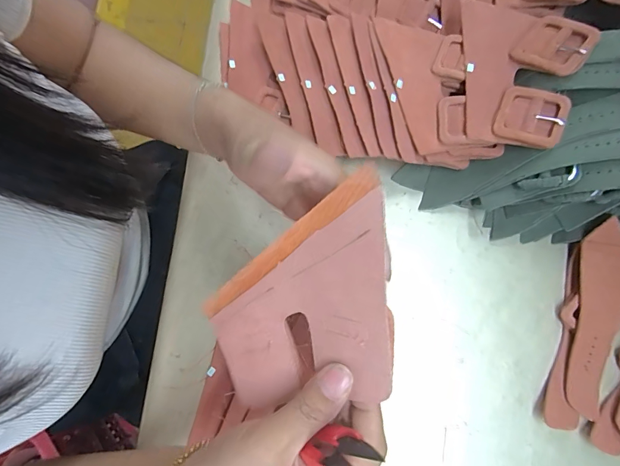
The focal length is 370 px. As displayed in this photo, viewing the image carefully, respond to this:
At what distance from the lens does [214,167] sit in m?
0.37

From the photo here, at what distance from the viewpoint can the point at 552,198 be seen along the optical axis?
1.042 ft

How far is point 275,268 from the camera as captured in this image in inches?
8.49

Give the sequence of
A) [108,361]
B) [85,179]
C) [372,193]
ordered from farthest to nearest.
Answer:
[108,361], [85,179], [372,193]

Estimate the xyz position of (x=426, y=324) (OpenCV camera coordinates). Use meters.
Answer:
(0.109, 0.086, 0.348)

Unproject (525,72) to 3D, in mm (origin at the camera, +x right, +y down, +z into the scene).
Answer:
(188, -140, 323)

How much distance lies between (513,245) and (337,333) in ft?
0.79

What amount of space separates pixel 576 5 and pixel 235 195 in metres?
0.35

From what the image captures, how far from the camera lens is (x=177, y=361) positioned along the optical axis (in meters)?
0.34

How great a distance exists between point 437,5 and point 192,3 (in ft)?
3.98

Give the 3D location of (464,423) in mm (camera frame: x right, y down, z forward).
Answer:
(135, 167, 324)

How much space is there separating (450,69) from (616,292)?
9.74 inches

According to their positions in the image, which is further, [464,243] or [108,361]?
[108,361]

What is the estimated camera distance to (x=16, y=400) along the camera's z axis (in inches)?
7.91

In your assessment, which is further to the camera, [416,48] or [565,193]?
[416,48]

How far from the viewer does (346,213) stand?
19.3 cm

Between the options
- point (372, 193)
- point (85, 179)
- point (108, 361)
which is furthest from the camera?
point (108, 361)

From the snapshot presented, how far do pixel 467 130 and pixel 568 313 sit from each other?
186 mm

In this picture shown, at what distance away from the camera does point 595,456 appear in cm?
30.7

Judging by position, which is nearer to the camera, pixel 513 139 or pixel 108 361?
pixel 513 139

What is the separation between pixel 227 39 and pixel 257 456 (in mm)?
385

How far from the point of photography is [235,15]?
1.268 ft

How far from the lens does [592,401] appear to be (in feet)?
1.03
